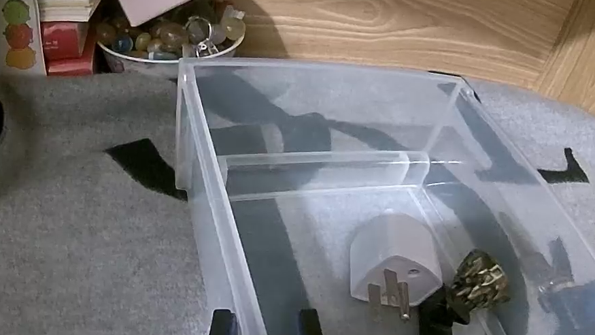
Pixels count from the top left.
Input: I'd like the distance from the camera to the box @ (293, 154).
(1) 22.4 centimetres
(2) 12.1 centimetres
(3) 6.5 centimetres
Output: (1)
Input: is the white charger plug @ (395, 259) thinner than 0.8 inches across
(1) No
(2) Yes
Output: (1)
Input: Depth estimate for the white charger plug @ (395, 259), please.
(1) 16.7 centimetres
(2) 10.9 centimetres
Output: (1)
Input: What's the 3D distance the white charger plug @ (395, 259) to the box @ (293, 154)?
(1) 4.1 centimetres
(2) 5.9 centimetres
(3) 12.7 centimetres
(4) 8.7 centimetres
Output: (4)
